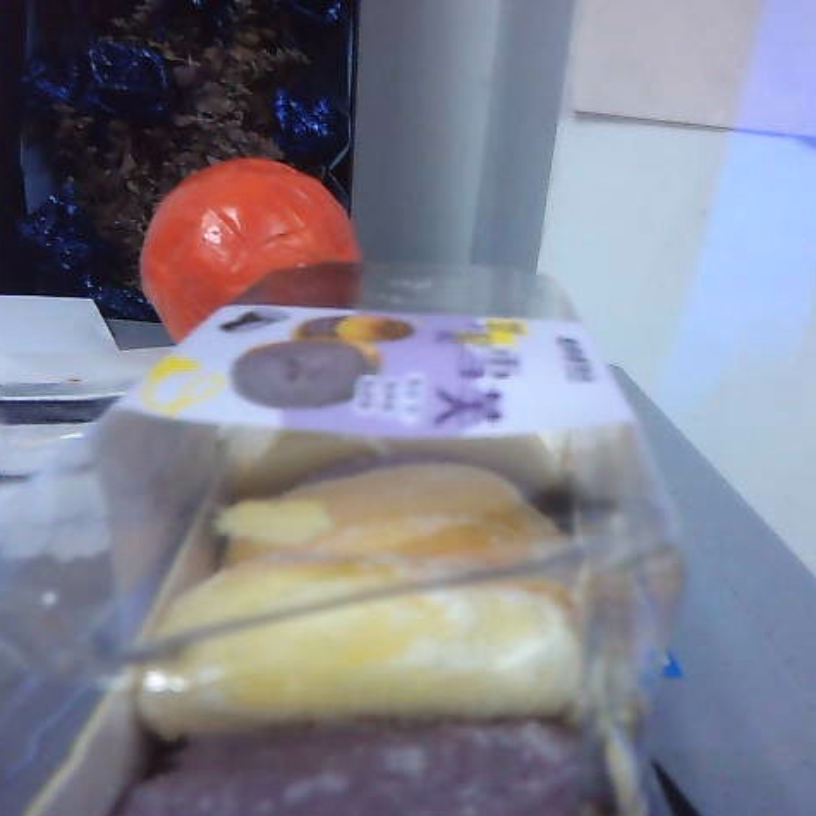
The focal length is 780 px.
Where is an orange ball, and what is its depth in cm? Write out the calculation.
Pixel: (244, 219)
Edge pixels: (141, 276), (328, 193)
Apparent span = √((328 − 141)² + (276 − 193)²) = 205 px
Actual span ≈ 7.0 cm
Depth = focal length × actual span / apparent span = 780 × 7.0 / 205 = 26.6 cm
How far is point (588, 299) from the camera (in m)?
0.503
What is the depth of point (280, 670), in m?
0.084
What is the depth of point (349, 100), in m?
0.525
